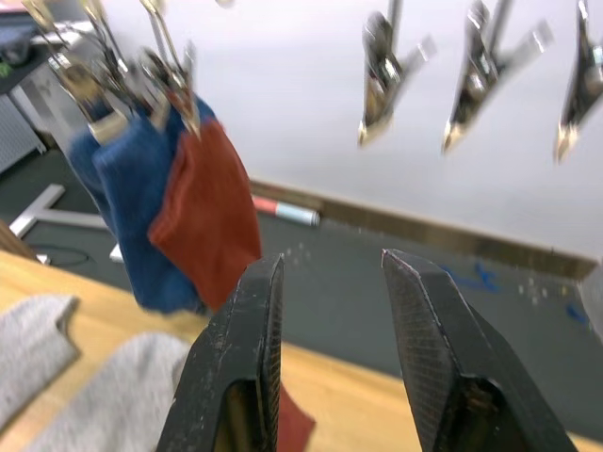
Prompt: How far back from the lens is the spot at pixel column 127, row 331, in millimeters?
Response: 320 millimeters.

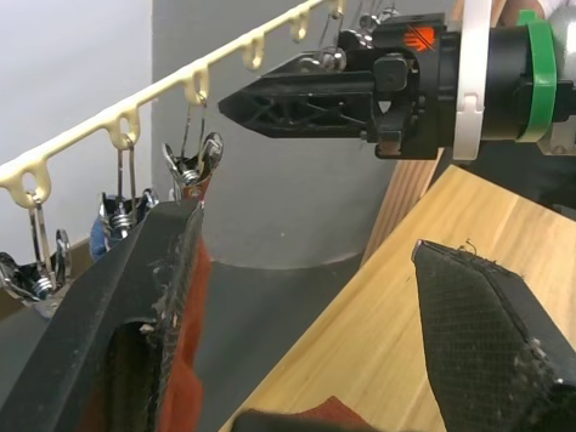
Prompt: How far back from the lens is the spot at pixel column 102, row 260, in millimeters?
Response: 72 millimeters.

